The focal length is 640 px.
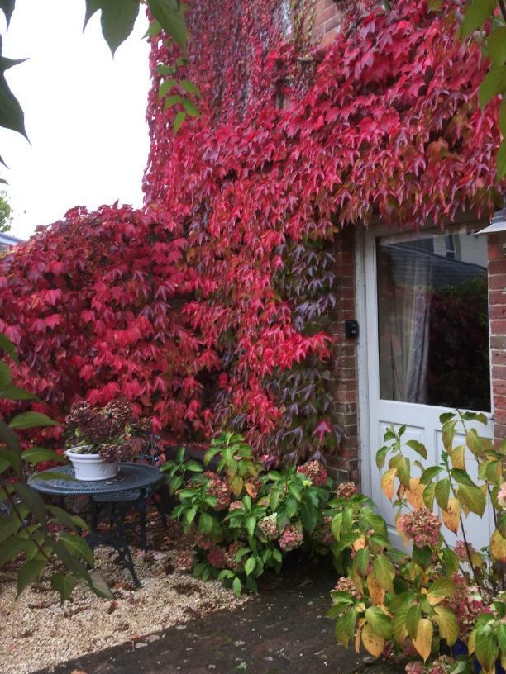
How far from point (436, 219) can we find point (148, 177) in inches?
150

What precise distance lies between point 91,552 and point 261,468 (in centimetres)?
333

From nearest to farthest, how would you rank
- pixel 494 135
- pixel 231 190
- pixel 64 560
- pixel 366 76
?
1. pixel 64 560
2. pixel 494 135
3. pixel 366 76
4. pixel 231 190

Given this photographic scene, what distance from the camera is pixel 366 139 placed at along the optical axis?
12.5ft

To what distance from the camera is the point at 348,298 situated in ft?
14.5

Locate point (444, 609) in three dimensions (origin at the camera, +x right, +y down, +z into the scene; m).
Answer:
(0.68, 0.97, 2.28)

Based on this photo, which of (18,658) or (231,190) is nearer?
(18,658)

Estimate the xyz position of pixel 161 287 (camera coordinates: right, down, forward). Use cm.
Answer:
(-76, -41, 531)

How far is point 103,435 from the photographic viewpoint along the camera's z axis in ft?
13.6

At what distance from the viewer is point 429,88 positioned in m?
3.44

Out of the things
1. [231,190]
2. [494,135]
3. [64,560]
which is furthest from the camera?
[231,190]

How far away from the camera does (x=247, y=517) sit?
380cm

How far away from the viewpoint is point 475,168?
126 inches

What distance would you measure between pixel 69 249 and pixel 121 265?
434 millimetres

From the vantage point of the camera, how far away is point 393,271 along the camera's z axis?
14.1 feet

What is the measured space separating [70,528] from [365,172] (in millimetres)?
3206

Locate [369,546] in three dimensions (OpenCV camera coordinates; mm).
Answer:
(485, 874, 2677)

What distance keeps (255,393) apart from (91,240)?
1.85 m

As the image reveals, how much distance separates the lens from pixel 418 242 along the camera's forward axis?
4.10 m

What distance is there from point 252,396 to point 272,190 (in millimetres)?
1519

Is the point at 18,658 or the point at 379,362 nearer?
the point at 18,658

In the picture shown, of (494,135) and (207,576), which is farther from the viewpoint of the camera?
(207,576)

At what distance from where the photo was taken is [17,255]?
503 centimetres
